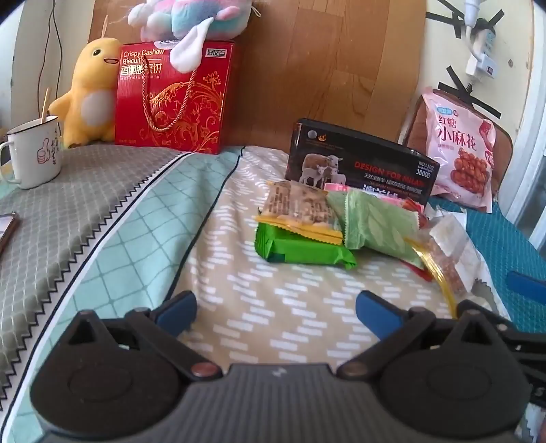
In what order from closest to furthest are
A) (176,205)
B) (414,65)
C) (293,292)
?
(293,292)
(176,205)
(414,65)

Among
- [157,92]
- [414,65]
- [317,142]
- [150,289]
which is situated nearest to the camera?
[150,289]

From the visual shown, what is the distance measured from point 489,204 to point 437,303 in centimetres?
43.5

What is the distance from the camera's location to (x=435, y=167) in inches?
12.09

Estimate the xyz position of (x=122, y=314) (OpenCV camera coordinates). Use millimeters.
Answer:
(-95, 48, 128)

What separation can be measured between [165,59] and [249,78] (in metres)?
0.17

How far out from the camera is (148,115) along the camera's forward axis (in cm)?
35.5

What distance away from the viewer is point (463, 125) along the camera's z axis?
38.3 centimetres

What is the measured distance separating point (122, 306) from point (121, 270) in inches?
1.25

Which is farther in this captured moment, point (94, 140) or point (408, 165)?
point (94, 140)

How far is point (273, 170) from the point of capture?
1.179ft

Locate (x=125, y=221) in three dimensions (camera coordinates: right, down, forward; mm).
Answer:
(-134, -11, 193)

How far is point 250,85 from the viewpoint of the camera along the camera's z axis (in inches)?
16.91

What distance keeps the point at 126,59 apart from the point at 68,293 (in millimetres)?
395

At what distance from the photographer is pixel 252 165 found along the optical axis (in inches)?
13.78

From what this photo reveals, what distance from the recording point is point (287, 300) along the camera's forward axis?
0.538ft

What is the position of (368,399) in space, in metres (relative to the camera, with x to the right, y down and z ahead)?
(0.021, 0.039, 0.048)

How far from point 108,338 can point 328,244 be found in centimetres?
15.9

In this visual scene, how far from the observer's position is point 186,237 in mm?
179

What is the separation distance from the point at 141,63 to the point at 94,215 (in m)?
0.30

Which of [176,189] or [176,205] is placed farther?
[176,189]

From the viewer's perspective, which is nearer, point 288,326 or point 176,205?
point 288,326

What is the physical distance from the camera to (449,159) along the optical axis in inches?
15.62
